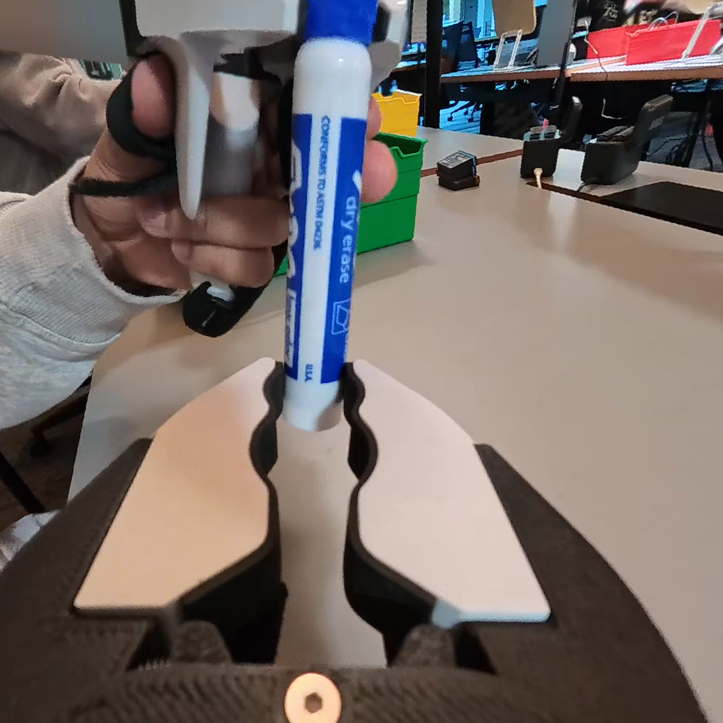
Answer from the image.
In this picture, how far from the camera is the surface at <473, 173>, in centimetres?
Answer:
70.4 centimetres, roughly.
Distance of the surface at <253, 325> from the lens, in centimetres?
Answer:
Approximately 40.6 centimetres.
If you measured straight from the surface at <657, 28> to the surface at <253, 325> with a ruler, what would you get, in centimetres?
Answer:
Best guess: 228.7 centimetres.
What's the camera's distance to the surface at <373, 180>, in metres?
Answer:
I'd say 0.165 metres.
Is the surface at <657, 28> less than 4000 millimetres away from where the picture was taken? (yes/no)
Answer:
yes
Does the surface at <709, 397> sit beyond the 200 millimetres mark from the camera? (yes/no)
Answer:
yes
